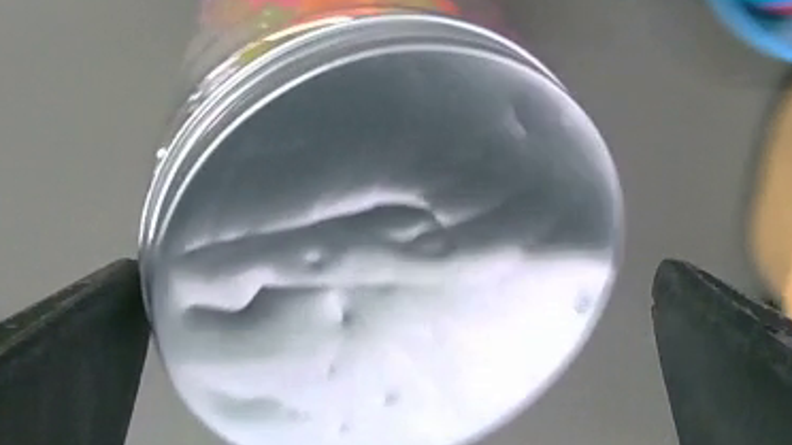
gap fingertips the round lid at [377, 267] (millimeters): 11
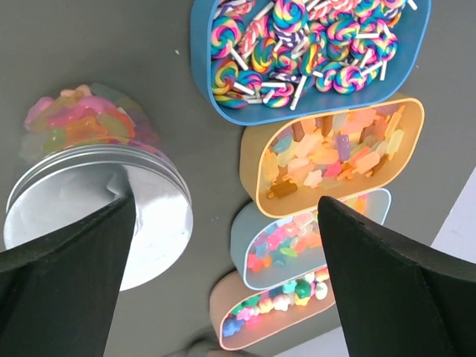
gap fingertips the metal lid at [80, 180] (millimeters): 63
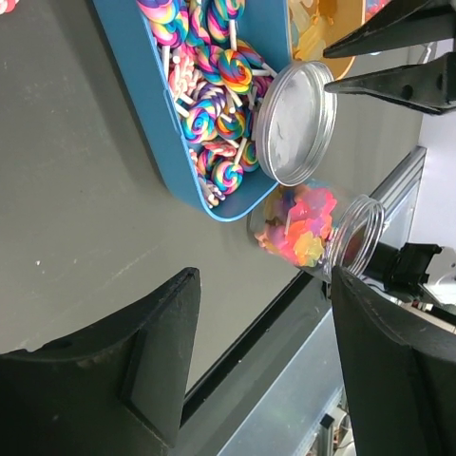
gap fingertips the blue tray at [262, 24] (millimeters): 172
